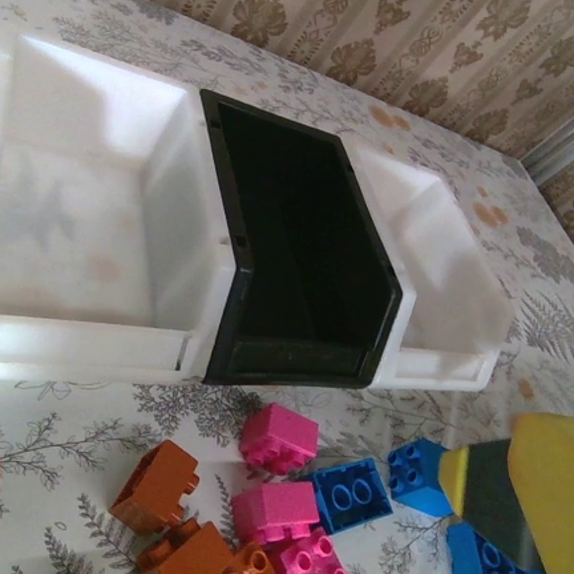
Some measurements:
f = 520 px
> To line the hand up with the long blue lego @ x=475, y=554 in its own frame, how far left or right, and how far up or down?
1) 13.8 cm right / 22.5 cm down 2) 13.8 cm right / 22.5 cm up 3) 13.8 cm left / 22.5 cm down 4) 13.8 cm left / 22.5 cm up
1
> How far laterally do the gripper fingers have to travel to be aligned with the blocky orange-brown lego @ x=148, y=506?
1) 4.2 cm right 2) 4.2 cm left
2
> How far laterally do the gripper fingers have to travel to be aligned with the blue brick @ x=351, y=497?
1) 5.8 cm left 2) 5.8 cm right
2
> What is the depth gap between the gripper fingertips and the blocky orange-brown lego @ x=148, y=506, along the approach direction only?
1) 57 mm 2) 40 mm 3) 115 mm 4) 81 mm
4
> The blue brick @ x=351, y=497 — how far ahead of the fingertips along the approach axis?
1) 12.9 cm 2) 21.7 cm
1
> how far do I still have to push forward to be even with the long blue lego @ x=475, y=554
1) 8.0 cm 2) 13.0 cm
2
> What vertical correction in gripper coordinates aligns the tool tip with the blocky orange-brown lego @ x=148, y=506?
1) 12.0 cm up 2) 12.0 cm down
2
